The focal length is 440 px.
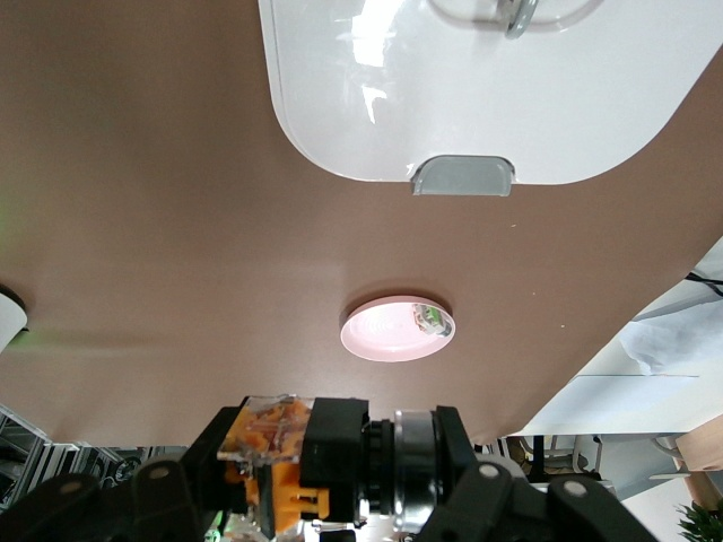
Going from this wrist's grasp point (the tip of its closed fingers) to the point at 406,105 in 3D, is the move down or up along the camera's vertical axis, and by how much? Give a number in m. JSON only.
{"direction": "up", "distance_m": 0.156}

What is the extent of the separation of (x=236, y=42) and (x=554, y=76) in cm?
25.1

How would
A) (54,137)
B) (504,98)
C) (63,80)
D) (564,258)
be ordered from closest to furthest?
1. (504,98)
2. (63,80)
3. (54,137)
4. (564,258)

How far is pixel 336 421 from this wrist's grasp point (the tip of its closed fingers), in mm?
35

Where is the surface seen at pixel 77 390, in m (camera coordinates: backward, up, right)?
(-0.846, -0.223, -0.561)

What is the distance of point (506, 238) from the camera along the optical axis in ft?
1.833

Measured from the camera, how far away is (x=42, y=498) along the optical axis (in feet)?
0.329

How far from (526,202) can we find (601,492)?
45.1cm

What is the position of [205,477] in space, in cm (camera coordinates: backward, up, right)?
(-12.1, -5.6, -4.5)

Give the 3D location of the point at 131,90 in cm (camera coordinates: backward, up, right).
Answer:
(-37.8, 16.1, -20.4)

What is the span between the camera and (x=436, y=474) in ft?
0.406

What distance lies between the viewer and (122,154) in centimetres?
42.9

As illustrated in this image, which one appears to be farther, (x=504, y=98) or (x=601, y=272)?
(x=601, y=272)

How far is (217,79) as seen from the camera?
0.375m

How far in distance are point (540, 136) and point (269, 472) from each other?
0.237 meters

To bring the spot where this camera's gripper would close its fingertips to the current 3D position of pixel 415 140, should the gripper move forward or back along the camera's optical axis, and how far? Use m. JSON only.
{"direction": "forward", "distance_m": 0.095}

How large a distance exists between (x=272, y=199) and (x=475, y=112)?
29.1cm

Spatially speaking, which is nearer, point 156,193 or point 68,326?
point 156,193

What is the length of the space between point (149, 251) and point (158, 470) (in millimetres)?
489

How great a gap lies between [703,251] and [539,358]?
0.334m

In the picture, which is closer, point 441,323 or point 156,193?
point 156,193

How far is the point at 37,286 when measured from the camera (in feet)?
1.928

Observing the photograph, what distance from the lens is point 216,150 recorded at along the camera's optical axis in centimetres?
43.2

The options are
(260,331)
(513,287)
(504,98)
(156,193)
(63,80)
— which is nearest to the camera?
(504,98)

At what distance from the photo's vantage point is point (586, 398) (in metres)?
1.021

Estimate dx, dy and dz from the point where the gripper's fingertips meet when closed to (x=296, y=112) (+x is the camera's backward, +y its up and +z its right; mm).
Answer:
(-80, 154, -28)

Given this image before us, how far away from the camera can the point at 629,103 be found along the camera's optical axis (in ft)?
0.808
